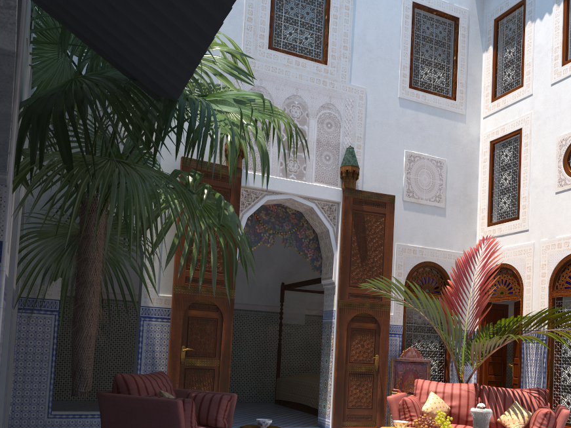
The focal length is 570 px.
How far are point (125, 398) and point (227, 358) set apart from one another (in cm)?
166

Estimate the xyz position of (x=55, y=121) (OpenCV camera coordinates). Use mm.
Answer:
(-1084, -424, 2852)

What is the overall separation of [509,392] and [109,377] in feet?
16.5

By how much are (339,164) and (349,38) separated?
4.37 ft

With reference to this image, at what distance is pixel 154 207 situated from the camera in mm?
4700

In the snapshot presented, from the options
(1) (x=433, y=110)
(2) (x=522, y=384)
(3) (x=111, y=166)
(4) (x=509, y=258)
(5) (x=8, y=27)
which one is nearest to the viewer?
(5) (x=8, y=27)

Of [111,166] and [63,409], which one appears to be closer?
[111,166]

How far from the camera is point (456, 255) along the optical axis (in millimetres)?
6381

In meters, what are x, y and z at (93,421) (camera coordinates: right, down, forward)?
(-1.60, 1.71, 4.60)

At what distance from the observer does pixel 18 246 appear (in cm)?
391

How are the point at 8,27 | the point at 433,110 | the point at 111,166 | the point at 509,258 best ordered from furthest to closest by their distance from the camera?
the point at 433,110 > the point at 509,258 > the point at 111,166 > the point at 8,27

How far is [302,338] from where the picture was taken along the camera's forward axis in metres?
8.44

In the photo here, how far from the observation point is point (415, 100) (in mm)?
6521

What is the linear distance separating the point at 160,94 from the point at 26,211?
2.26 m

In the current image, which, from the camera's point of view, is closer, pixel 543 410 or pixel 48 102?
pixel 48 102

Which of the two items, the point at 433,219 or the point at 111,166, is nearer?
the point at 111,166

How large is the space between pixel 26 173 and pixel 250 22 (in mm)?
3569

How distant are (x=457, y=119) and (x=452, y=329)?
2720mm

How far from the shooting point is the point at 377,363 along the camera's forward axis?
5.63 m

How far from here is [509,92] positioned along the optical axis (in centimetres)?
651

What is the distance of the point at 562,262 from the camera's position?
5376 millimetres

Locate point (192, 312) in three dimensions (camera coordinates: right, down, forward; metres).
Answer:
(-0.82, 0.86, 5.01)

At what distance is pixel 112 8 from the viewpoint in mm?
2735
